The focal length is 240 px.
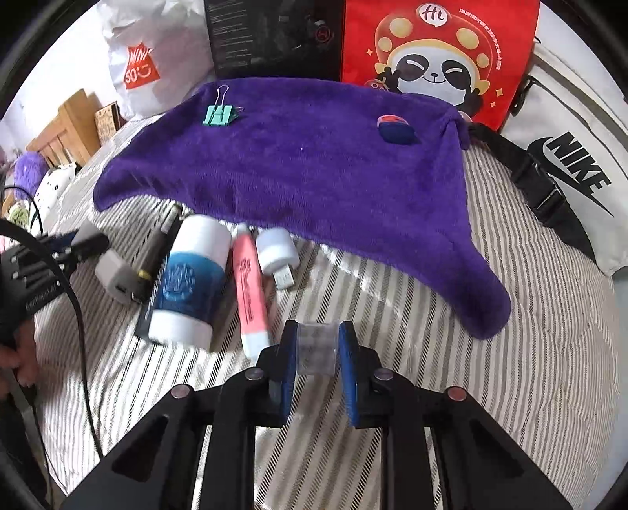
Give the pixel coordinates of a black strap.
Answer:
(544,195)

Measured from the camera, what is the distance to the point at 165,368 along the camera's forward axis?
0.116 metres

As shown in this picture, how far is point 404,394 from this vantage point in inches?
2.61

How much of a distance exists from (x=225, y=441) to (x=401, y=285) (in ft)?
0.412

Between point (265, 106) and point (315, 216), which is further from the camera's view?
point (265, 106)

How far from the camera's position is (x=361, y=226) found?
0.127 metres

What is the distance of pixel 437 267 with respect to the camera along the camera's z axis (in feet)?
0.408

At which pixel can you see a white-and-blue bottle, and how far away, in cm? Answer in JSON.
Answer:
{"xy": [190, 283], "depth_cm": 11.1}

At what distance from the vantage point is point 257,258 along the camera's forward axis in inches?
5.55

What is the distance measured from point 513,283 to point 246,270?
7.70 inches

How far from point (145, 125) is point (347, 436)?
0.495 m

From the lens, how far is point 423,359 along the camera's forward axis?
0.397 ft

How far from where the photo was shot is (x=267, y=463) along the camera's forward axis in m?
0.093

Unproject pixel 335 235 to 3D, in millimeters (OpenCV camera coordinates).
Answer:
(10, -19, 143)

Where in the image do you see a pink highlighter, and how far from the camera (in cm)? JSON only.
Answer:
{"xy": [249, 290], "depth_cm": 13.0}

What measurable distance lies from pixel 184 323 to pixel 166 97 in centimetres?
40.1

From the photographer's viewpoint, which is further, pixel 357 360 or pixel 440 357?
pixel 440 357

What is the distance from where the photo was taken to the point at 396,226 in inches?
4.72

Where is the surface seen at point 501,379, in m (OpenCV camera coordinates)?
(0.117, 0.073, 0.110)

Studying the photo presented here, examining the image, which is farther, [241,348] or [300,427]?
[241,348]

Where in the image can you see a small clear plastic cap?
[316, 347]
